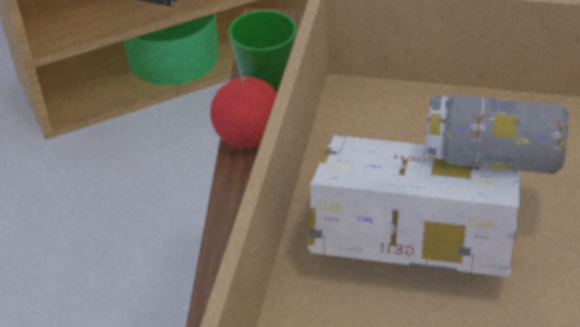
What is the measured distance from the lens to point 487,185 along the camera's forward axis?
33.57 inches

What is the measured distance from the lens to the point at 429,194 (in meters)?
0.835

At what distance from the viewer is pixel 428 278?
2.932 ft

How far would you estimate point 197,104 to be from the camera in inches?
81.74

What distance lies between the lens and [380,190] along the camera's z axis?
840 mm

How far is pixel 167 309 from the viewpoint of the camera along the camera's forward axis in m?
1.693

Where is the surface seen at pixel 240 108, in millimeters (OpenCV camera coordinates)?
(-48, -54, 986)

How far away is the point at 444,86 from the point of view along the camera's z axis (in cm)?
108.6

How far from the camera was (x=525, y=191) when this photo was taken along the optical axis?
3.169 ft

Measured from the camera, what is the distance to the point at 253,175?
2.728ft
